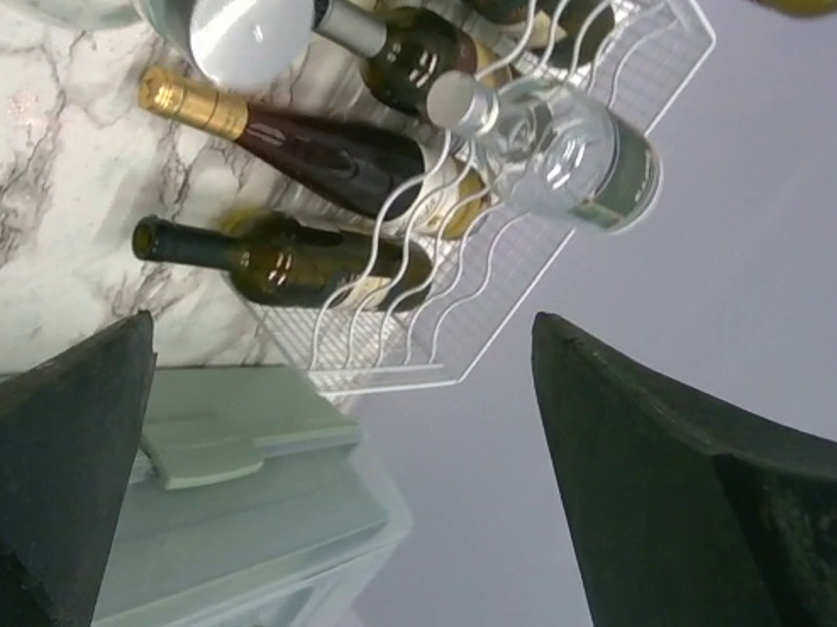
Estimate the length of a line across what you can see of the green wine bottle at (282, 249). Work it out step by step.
Actual span ≈ 6.9 cm
Endpoints: (271, 305), (290, 217)
Span in pixels = √((290 − 271)² + (305 − 217)²) = 90 px
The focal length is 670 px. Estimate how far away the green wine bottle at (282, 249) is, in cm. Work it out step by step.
Depth = focal length × actual span ÷ span in pixels = 670 × 6.9 ÷ 90 = 51.4 cm
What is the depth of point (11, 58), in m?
0.356
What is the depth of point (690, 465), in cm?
7.4
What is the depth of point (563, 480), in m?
0.125
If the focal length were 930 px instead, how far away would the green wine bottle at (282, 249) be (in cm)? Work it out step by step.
Depth = focal length × actual span ÷ span in pixels = 930 × 6.9 ÷ 90 = 71.3 cm
